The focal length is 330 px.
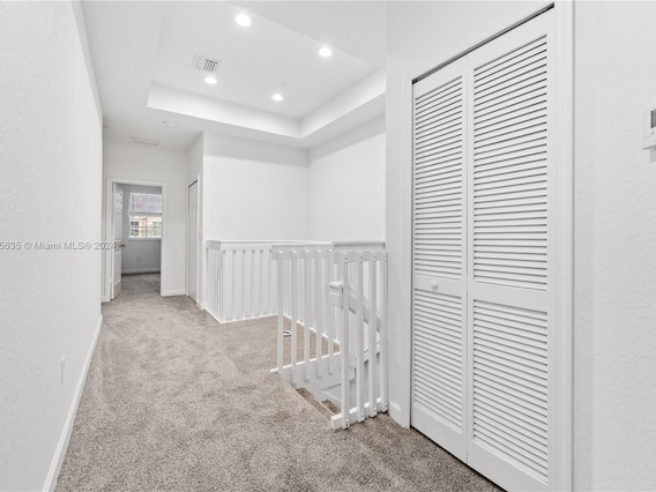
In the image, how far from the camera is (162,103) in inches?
153

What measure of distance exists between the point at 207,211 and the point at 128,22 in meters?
2.55

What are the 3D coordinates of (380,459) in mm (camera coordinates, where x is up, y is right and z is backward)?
(-987, 246, -1537)

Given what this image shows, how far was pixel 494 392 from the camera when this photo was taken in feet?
4.59

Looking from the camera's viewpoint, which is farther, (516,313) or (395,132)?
(395,132)

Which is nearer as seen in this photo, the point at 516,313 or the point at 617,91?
the point at 617,91

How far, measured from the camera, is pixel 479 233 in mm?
1456

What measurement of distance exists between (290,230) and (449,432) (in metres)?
4.13

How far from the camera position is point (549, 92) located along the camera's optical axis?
1.19 metres

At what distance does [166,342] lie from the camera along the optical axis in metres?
3.23

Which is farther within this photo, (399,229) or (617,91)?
(399,229)

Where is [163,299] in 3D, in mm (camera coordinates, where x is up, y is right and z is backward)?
(-838, -2567, -5293)

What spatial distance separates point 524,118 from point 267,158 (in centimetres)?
431

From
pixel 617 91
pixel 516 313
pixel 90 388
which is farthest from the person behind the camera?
pixel 90 388

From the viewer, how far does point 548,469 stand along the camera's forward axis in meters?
1.21

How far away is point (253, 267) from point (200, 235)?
1.10 metres

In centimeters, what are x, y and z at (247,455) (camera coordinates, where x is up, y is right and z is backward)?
(-98, -37, -157)

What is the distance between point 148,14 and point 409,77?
1.85 m

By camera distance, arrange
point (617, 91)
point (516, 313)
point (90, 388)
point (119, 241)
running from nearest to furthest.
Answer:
1. point (617, 91)
2. point (516, 313)
3. point (90, 388)
4. point (119, 241)

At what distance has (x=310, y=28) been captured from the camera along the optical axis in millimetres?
2267

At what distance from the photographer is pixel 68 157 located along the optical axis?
6.20 ft

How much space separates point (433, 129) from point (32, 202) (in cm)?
170

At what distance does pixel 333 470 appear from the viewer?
147 cm
